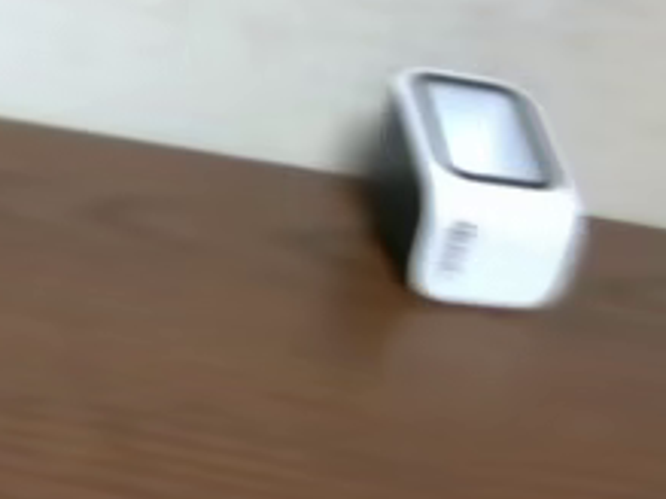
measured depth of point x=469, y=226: 51.9 cm
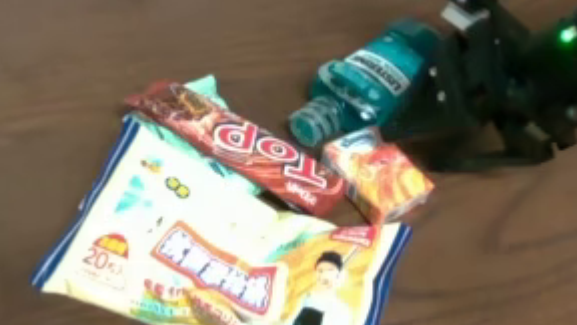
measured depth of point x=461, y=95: 43.1 cm
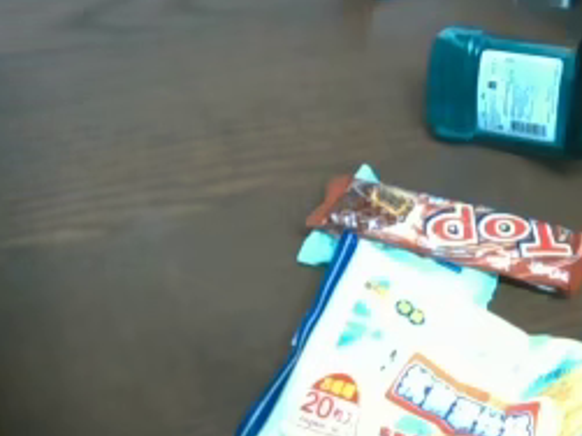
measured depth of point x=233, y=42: 66.8 cm
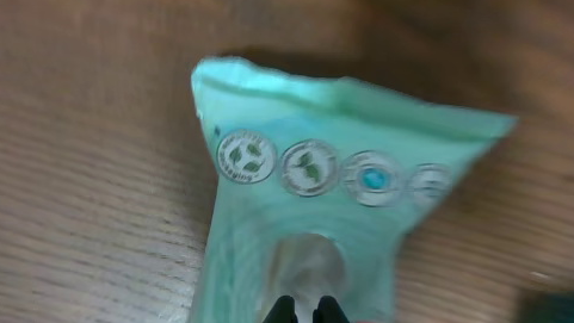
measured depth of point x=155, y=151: 12.5 cm
